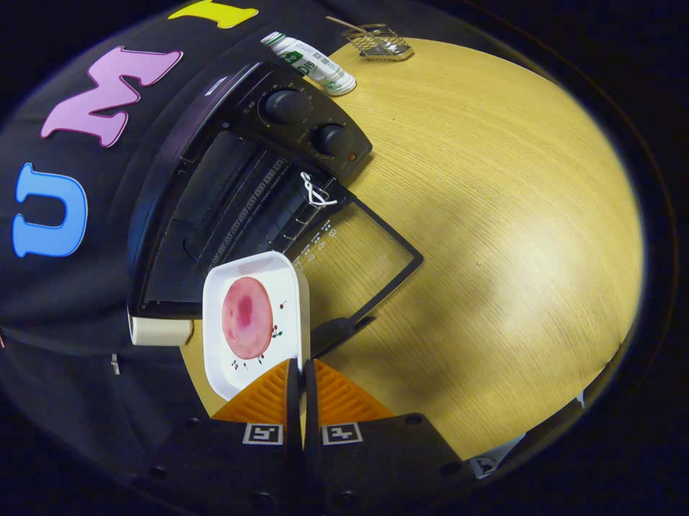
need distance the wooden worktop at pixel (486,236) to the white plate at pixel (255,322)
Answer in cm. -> 22.8cm
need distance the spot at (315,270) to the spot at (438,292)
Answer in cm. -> 14.7cm
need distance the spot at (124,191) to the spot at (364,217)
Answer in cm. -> 64.7cm
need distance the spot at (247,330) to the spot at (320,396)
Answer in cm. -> 11.6cm
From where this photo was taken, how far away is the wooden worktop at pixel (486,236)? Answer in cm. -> 19.5cm
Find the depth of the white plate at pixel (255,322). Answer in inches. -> 7.0in
